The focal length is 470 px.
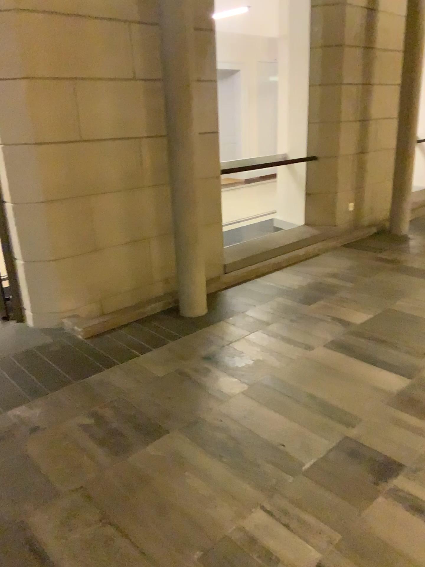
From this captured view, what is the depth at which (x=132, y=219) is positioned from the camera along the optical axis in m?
3.73

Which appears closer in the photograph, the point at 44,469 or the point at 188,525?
the point at 188,525

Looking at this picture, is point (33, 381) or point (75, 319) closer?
point (33, 381)

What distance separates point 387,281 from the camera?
13.6ft

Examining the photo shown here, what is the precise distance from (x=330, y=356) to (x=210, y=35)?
9.41 feet

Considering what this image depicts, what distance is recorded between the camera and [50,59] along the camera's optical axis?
3027 millimetres

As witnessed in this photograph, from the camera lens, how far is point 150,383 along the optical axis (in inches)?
106

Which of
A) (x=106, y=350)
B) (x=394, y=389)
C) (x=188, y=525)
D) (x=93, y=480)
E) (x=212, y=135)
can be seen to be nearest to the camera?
(x=188, y=525)

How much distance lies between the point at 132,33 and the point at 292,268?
2454 millimetres

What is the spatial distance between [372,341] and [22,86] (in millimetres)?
2794

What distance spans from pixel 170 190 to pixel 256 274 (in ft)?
4.04

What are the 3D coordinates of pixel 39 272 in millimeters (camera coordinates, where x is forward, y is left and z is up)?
(3396, 1243, 35)

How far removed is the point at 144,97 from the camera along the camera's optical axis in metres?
3.59

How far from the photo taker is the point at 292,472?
200 centimetres

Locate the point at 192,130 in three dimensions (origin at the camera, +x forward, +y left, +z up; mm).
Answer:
(3408, 138, 1064)

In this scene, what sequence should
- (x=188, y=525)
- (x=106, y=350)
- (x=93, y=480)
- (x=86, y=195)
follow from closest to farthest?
(x=188, y=525)
(x=93, y=480)
(x=106, y=350)
(x=86, y=195)

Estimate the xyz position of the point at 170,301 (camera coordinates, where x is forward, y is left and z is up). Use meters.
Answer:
(3.86, 0.34, -0.20)

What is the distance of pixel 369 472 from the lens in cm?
198

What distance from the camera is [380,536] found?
168cm

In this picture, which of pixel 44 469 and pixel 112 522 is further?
pixel 44 469

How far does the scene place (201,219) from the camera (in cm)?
363

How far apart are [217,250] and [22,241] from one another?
1.64 metres

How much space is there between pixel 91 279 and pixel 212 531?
2.28 m
